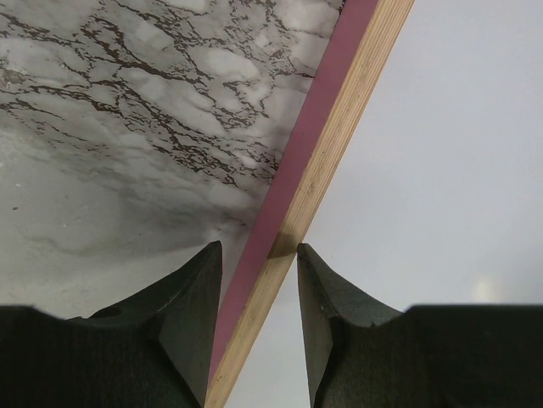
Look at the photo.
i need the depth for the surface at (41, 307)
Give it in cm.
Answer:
13.7 centimetres
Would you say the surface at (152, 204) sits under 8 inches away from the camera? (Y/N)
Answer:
Y
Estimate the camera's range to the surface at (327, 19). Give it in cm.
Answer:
13.1 centimetres
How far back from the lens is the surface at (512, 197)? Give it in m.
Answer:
0.258 metres
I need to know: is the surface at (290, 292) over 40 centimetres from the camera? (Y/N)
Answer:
N
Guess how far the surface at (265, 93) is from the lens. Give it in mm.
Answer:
135 millimetres
